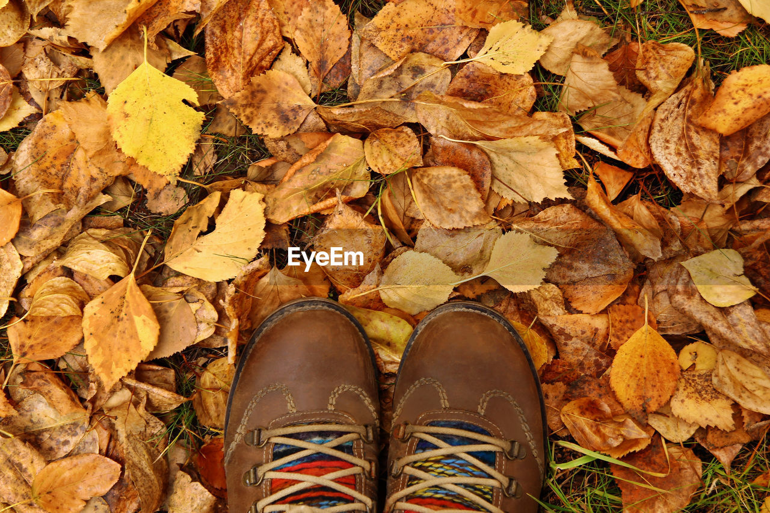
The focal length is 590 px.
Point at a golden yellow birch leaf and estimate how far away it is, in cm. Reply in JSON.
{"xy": [118, 331], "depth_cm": 41.2}
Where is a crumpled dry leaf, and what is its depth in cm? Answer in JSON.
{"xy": [687, 140], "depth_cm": 40.3}
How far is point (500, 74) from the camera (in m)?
0.411
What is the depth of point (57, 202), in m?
0.430
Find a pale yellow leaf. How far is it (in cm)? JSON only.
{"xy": [154, 119], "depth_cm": 40.5}
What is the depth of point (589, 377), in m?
0.422
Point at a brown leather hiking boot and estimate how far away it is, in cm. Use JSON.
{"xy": [466, 417], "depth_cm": 41.6}
